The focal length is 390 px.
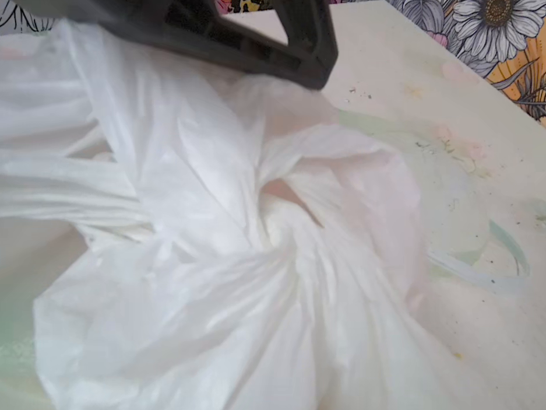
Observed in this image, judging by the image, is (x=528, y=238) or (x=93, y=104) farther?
(x=528, y=238)

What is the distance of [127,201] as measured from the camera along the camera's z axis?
0.102 meters

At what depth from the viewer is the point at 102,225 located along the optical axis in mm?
104

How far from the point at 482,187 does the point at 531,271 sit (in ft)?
0.300

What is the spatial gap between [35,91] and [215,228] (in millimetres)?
61

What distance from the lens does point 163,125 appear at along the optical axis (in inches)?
3.96

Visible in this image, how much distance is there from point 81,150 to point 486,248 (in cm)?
32.4

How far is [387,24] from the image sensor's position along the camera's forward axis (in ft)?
1.896

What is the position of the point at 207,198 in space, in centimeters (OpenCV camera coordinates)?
(-1.6, -0.1, 9.7)

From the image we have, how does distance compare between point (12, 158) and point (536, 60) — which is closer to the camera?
point (12, 158)

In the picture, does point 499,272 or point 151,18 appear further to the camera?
point 499,272

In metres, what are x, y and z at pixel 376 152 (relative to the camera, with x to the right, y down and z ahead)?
(0.034, -0.015, 0.129)

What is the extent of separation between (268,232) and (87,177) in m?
0.048

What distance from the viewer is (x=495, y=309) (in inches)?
11.28

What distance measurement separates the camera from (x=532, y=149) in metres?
0.436

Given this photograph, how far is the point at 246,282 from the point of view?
0.090 metres

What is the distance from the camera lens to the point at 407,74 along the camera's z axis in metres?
0.495

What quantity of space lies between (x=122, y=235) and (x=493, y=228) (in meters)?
0.339

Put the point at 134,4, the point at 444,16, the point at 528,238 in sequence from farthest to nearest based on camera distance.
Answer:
the point at 444,16 > the point at 528,238 > the point at 134,4

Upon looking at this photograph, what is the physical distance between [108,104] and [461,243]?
308 mm

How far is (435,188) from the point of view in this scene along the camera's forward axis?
368 mm

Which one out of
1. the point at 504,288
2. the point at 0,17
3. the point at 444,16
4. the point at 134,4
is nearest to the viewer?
the point at 134,4

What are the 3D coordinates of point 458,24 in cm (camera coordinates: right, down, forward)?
(26.3, -23.6, 57.5)
